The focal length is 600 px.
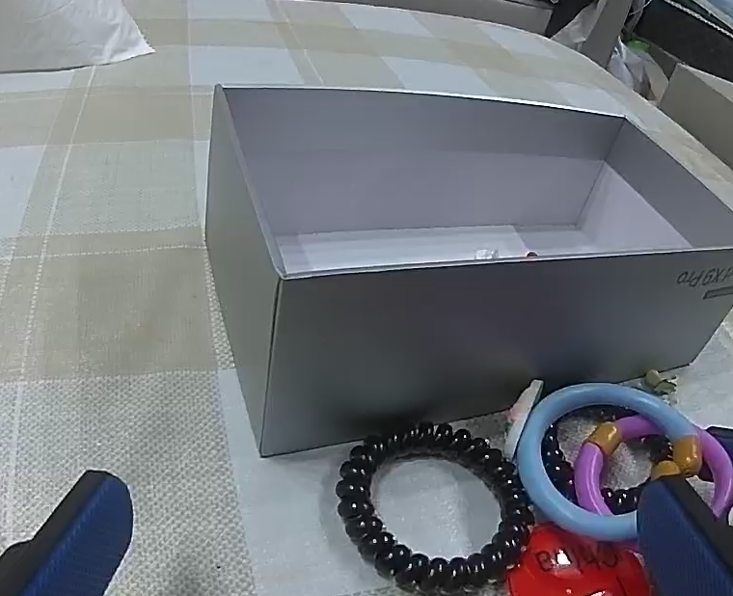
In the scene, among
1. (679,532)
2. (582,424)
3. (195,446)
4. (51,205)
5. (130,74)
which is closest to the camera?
(679,532)

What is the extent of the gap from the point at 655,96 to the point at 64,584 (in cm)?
191.9

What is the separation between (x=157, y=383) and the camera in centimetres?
16.7

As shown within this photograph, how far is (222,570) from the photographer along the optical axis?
129mm

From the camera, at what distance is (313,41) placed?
1.395ft

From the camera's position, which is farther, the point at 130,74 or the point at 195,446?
the point at 130,74

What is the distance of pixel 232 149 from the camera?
153 mm

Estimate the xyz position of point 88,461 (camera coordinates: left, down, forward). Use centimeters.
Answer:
(7.5, 4.3, 14.2)

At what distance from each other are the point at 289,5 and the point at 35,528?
1.633 ft

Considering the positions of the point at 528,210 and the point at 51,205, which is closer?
the point at 51,205

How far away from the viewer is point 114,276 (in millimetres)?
197

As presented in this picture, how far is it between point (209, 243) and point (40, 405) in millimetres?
85

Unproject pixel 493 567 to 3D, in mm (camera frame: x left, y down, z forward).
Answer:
(-31, 66, 134)

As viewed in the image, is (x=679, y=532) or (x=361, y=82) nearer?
(x=679, y=532)

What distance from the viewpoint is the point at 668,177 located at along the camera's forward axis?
0.742 ft

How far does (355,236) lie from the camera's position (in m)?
0.236

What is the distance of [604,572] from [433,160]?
0.527ft

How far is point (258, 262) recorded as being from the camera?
0.132 m

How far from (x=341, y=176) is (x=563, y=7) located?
140.3 cm

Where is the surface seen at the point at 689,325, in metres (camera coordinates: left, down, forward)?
(-0.118, 0.009, 0.195)

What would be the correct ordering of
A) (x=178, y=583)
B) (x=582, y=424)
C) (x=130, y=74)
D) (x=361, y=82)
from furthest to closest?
(x=361, y=82) > (x=130, y=74) > (x=582, y=424) > (x=178, y=583)

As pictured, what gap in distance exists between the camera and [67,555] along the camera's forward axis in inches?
3.12

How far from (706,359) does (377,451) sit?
16.4cm
